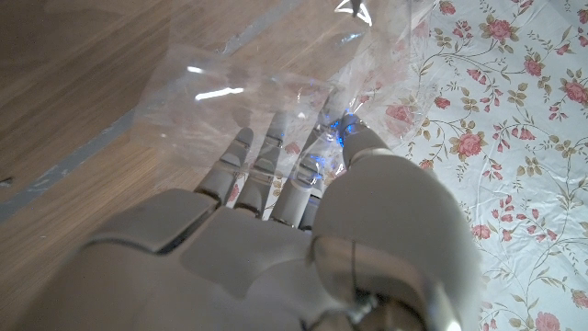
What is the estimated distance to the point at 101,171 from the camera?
0.801ft

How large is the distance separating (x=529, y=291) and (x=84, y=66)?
2.724 ft

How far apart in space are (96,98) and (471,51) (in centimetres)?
78.6

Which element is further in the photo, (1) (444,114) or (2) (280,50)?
(1) (444,114)

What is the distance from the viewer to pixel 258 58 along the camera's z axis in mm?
289

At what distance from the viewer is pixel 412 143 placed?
52.0 centimetres

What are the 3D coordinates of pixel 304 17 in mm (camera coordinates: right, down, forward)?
(9, -204, 292)

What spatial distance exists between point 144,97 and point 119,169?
114mm

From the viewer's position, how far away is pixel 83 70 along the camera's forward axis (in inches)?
6.24

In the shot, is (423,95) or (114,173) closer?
(114,173)

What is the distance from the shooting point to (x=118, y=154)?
243 mm

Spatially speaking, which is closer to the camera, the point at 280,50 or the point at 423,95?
the point at 280,50

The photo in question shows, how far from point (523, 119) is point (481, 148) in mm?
134

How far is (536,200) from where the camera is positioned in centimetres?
49.4

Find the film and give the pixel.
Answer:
(266, 83)

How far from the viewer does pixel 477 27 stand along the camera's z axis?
56.1 cm

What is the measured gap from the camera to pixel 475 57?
54.9 centimetres

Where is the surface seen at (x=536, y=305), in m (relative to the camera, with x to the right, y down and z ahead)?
(0.541, 0.280, 0.464)
